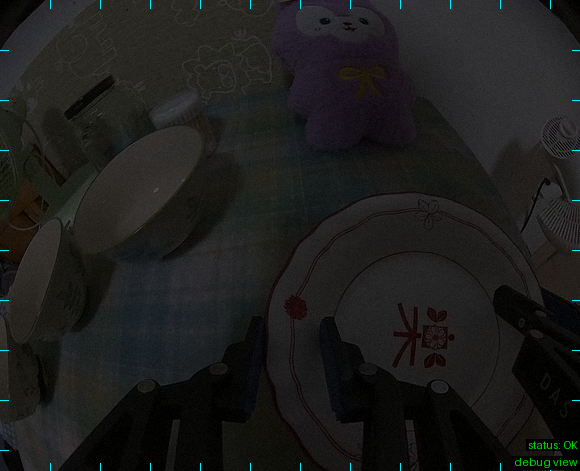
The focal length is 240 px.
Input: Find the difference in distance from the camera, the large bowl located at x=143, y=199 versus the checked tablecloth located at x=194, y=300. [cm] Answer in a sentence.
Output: The depth of the large bowl located at x=143, y=199 exceeds that of the checked tablecloth located at x=194, y=300 by 2.7cm.
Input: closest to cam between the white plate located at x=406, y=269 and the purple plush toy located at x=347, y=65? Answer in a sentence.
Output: Looking at the white plate located at x=406, y=269 and the purple plush toy located at x=347, y=65, the camera sits closer to the white plate.
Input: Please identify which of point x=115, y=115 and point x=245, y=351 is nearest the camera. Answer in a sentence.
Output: The nearer to the camera, of point x=115, y=115 and point x=245, y=351, is point x=245, y=351.
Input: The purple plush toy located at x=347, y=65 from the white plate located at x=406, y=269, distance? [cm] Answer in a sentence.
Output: The straight-line distance between the purple plush toy located at x=347, y=65 and the white plate located at x=406, y=269 is 17.7cm.
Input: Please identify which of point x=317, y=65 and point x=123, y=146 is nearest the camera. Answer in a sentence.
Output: In this photo, of point x=317, y=65 and point x=123, y=146, the one closer to the camera is point x=317, y=65.
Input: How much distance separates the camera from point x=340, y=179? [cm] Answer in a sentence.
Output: From where the picture was taken, point x=340, y=179 is about 20.4cm away.
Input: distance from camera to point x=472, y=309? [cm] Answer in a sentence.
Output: From the look of it, point x=472, y=309 is 11.8cm from the camera.
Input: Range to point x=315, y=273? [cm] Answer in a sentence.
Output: Point x=315, y=273 is at a depth of 13.2cm.
